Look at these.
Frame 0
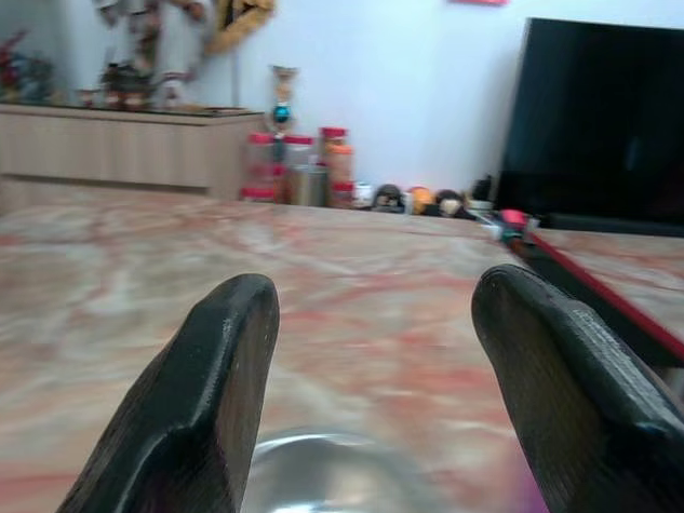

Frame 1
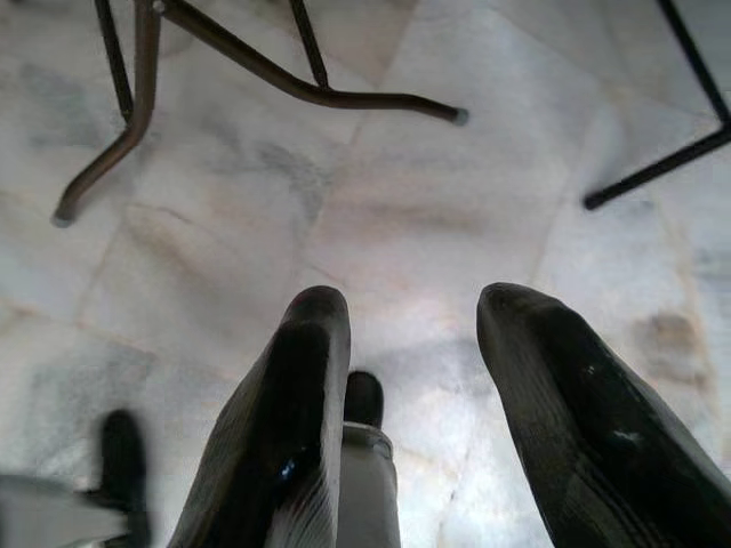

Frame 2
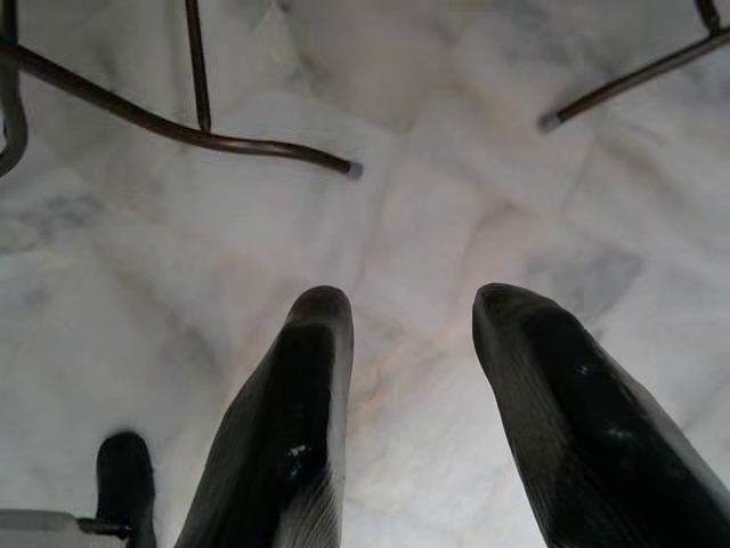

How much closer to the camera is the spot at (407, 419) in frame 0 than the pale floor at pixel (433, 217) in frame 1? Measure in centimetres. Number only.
36.0
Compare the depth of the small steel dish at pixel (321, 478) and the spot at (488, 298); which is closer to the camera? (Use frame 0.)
spot at (488, 298)
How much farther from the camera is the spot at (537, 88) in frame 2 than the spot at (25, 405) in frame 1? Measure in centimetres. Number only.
15.2
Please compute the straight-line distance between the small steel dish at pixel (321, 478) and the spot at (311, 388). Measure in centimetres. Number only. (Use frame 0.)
9.9
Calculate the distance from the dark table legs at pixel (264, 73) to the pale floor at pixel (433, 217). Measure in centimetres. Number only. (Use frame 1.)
31.8
